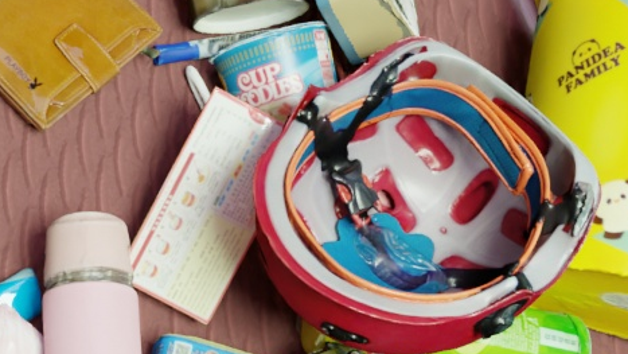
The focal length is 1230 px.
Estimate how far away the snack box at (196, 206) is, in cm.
89.6
